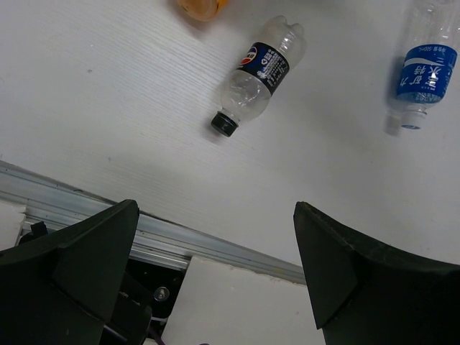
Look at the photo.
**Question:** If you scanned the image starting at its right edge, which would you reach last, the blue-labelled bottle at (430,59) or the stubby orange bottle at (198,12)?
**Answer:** the stubby orange bottle

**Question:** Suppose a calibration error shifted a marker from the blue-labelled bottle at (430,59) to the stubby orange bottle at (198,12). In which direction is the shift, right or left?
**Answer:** left

